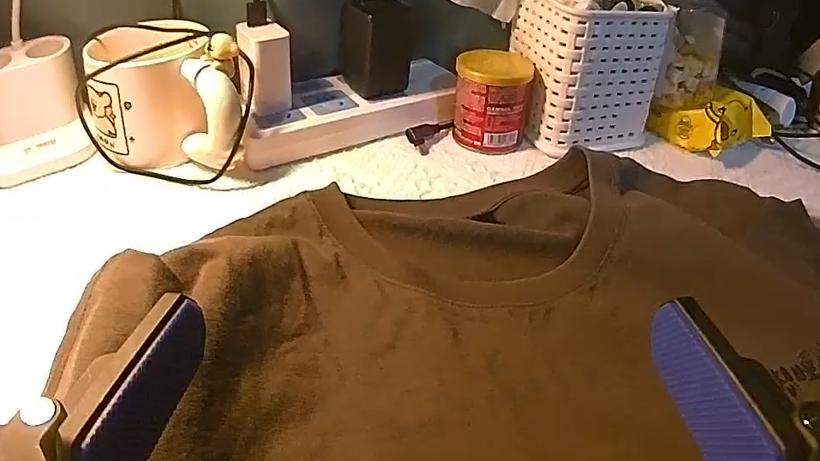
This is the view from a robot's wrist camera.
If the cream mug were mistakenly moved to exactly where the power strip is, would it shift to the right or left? right
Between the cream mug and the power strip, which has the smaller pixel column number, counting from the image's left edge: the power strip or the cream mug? the cream mug
